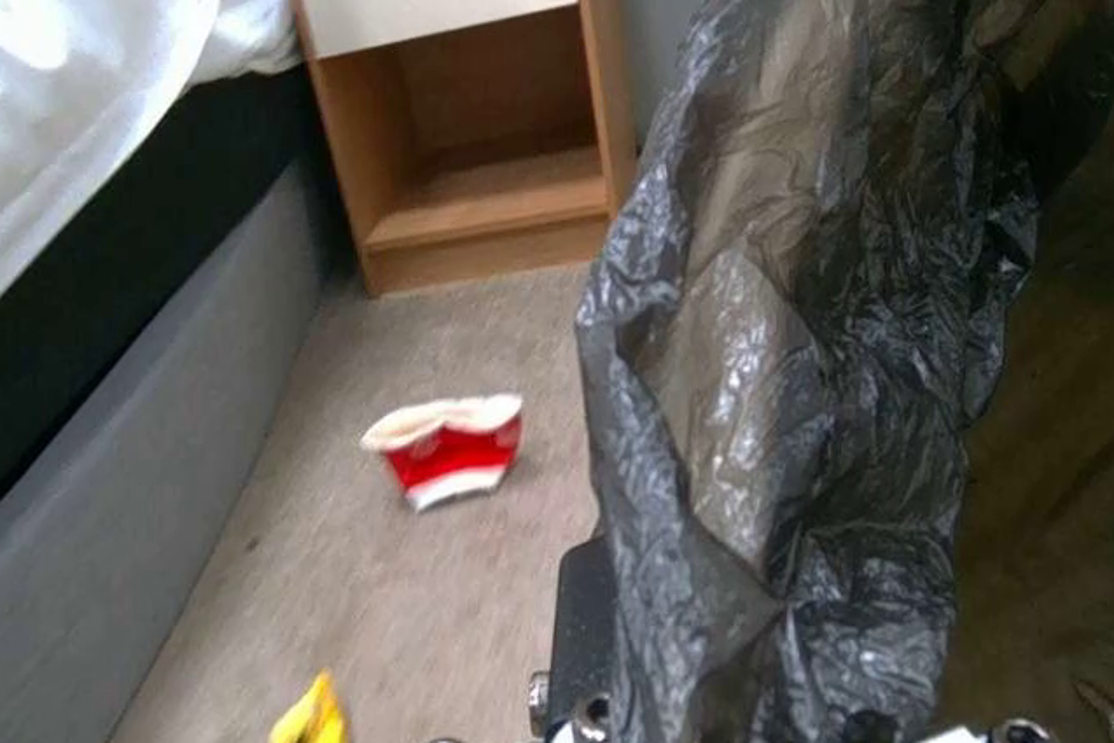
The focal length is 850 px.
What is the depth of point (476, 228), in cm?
118.5
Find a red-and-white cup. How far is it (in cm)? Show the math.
Position in the image: (445, 450)
Opposite edges: (391, 464), (520, 428)
Apparent size = √((520 - 391)² + (464 - 428)²) = 134 px
Physical size ≈ 13.5 cm
Depth = focal length · physical size / apparent size = 850 · 13.5 / 134 = 85.6 cm
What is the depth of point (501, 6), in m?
1.048
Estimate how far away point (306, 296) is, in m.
1.086
